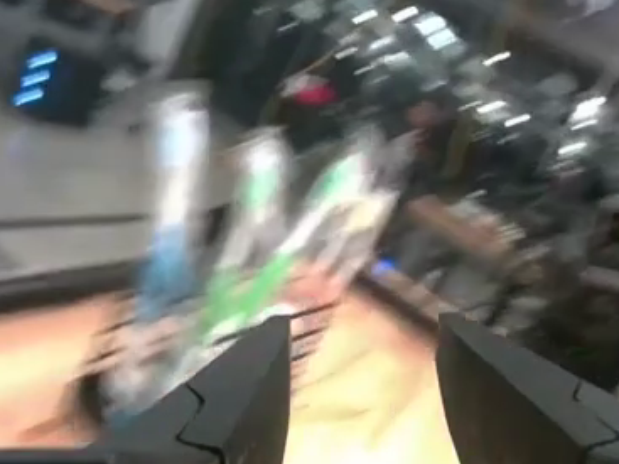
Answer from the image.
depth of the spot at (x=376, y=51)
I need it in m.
4.599 meters
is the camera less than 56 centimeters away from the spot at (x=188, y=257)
Yep
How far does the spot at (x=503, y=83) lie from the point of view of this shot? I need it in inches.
168.4 inches
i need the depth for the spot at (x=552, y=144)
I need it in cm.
416.6 centimeters
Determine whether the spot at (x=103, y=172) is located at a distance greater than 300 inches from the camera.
Nope
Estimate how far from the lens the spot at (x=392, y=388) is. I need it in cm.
55.0 centimeters
